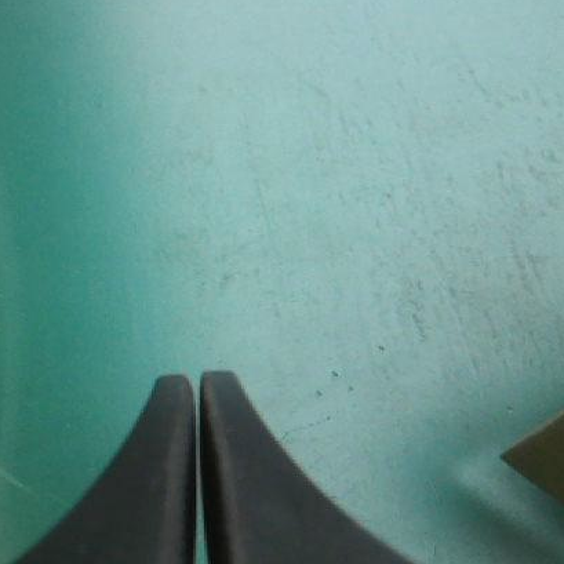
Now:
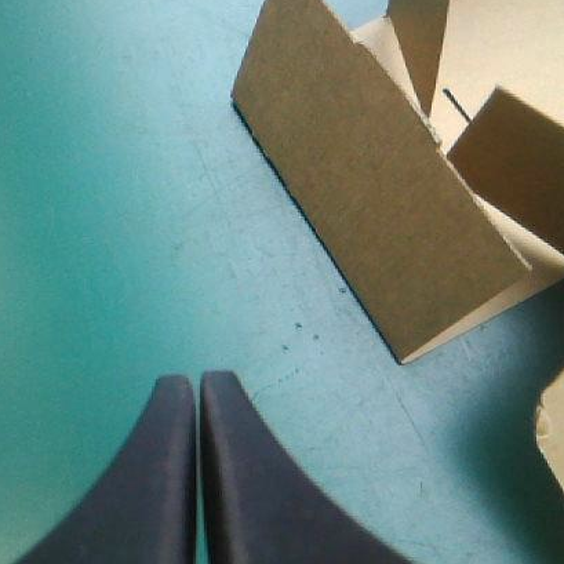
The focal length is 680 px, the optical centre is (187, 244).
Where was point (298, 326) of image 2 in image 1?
[334, 374]
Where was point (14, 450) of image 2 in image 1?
[37, 448]
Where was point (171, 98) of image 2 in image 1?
[239, 135]
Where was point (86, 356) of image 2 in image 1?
[122, 367]
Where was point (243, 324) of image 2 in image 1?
[281, 364]
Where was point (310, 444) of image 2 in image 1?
[333, 493]
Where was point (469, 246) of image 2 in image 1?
moved
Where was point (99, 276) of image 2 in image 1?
[146, 292]
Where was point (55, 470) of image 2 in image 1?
[76, 476]
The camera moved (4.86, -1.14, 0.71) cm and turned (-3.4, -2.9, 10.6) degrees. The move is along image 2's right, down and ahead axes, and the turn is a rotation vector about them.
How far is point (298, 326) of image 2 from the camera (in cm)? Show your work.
Match in image 1: (334, 374)
Lens distortion: small
Corrected for the turn = (334, 374) rotated by (3.4, 2.9, -10.6) degrees = (387, 302)
Parallax in x = 387 - 298 = 89 px
Pixels from centre = 387 - 187 = 200 px
Depth = (focal length * move right - pixels from centre * move ahead) / parallax = (680 * 4.86 - 200 * 0.71) / 89 = (3304.8 - 142) / 89 = 3162.8 / 89 = 35.5 cm
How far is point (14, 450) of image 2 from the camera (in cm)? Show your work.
Match in image 1: (37, 448)
Lens distortion: small
Corrected for the turn = (37, 448) rotated by (3.4, 2.9, -10.6) degrees = (110, 424)
Parallax in x = 110 - 14 = 96 px
Pixels from centre = 110 - 187 = -77 px
Depth = (focal length * move right - pixels from centre * move ahead) / parallax = (680 * 4.86 - (-77) * 0.71) / 96 = (3304.8 - (-54.67)) / 96 = 3359.47 / 96 = 35.0 cm
